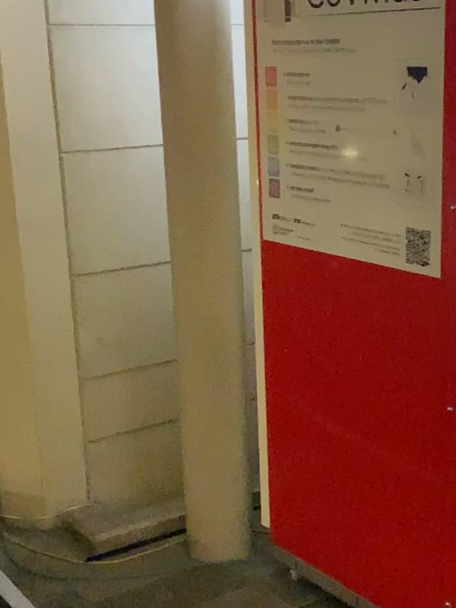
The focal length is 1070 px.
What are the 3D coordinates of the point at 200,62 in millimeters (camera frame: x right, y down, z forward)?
(-74, -672, 2993)

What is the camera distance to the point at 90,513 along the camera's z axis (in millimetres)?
3721

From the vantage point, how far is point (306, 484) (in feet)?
10.1

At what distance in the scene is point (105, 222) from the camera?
3.62 m

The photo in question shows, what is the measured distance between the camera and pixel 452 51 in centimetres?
227

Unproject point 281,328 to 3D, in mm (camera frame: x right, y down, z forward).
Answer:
(153, 69, 3052)

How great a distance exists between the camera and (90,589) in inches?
128

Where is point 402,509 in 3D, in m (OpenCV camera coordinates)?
(0.45, 0.53, 2.72)

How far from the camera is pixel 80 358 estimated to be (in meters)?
3.69

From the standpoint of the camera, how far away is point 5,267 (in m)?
3.51

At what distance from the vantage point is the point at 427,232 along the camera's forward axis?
2489 millimetres

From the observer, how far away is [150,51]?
3.51 m
